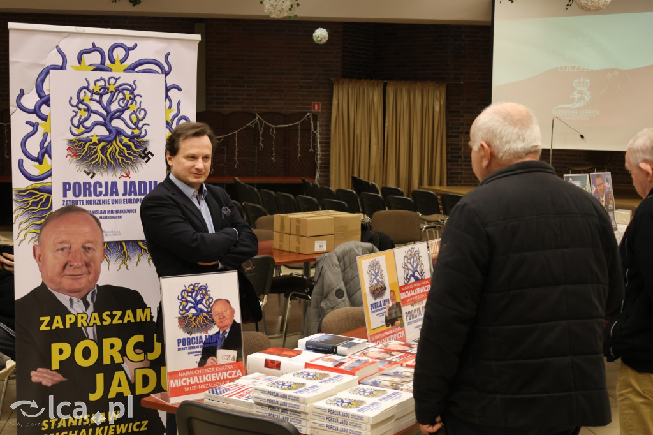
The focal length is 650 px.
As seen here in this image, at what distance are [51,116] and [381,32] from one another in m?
11.3

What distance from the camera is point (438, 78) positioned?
1284cm

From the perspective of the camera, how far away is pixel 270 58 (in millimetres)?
12352

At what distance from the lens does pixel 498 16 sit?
29.6 feet

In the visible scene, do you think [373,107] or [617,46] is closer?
[617,46]

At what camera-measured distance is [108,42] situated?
2.99 meters

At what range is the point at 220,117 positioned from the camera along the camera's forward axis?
12070 millimetres

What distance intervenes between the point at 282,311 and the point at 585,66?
5482mm

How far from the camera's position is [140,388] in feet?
10.3

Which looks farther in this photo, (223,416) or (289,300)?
(289,300)

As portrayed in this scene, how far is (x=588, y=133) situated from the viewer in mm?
8617

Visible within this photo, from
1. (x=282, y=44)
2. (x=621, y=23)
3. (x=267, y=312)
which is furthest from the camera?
(x=282, y=44)

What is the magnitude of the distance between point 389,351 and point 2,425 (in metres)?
2.50

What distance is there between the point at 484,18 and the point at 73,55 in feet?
25.9

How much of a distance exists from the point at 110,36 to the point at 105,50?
0.23 ft

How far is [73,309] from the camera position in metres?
3.01

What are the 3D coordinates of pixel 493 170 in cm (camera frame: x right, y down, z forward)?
(46, -13, 178)

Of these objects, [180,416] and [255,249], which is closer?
[180,416]

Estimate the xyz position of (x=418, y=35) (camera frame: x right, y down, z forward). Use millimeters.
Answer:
(1838, -3656, 13016)

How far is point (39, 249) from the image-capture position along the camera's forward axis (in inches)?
116

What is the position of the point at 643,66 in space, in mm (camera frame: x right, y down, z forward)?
(4107, -1952, 8391)

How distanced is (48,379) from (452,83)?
10953mm

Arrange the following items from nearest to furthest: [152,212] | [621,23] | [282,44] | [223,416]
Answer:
1. [223,416]
2. [152,212]
3. [621,23]
4. [282,44]
